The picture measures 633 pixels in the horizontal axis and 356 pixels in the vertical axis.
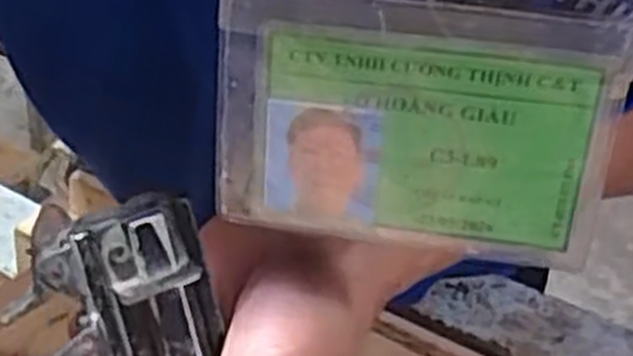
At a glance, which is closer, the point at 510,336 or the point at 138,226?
the point at 138,226

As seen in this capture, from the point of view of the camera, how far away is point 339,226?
0.864 ft

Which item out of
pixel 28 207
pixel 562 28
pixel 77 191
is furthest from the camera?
pixel 28 207

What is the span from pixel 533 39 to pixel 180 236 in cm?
14.0

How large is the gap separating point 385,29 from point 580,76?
0.159ft

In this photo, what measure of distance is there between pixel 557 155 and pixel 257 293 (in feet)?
0.413

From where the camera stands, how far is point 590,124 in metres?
0.239

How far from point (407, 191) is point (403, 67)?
35 millimetres

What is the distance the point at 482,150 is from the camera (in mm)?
248

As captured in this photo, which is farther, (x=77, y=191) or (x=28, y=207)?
(x=28, y=207)

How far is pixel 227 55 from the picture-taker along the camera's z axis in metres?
0.246

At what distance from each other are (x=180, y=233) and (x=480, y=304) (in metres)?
0.241

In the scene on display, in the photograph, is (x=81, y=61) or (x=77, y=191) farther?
(x=77, y=191)

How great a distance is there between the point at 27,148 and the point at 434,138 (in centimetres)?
199.5

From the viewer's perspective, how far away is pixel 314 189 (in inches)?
10.19

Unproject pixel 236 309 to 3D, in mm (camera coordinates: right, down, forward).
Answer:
(-29, 47, 340)

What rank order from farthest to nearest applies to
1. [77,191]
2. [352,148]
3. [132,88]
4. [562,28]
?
[77,191]
[132,88]
[352,148]
[562,28]

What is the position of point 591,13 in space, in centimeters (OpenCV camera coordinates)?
(6.4, -3.8, 22.6)

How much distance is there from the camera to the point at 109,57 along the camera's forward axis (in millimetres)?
346

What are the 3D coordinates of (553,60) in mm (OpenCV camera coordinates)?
(57, -28, 233)

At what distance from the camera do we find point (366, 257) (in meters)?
0.341

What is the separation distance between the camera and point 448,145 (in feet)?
0.814

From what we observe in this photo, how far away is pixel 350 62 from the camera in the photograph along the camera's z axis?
0.793ft
